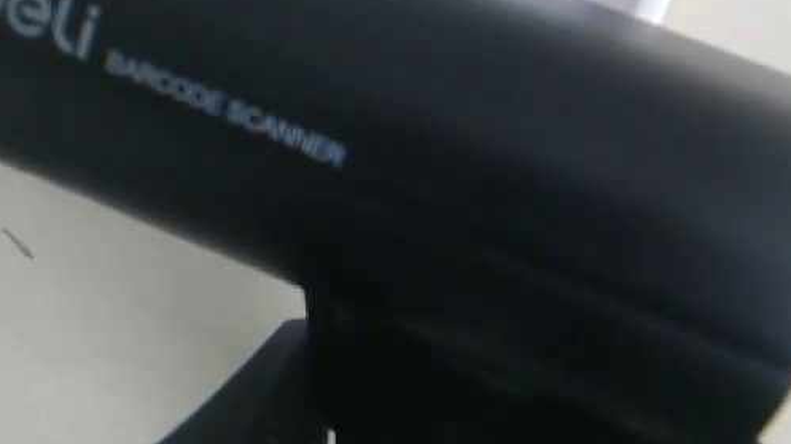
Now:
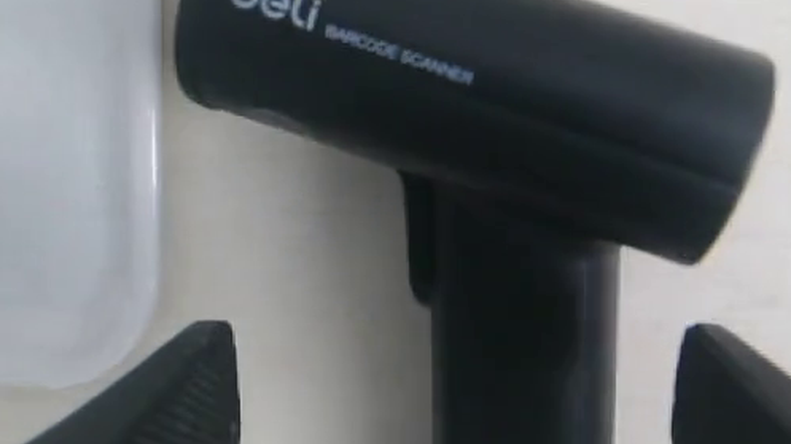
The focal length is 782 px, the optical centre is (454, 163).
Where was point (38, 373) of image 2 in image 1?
hidden
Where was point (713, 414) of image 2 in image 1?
on the gripper
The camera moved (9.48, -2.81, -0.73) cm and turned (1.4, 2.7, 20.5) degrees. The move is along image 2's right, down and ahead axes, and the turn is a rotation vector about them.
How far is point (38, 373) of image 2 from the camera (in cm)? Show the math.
Match in image 1: hidden, so can't triangulate
Estimated depth ≈ 21.7 cm
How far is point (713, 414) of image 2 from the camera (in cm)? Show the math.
Match in image 1: it moves with the camera, so can't triangulate
Estimated depth ≈ 10.4 cm
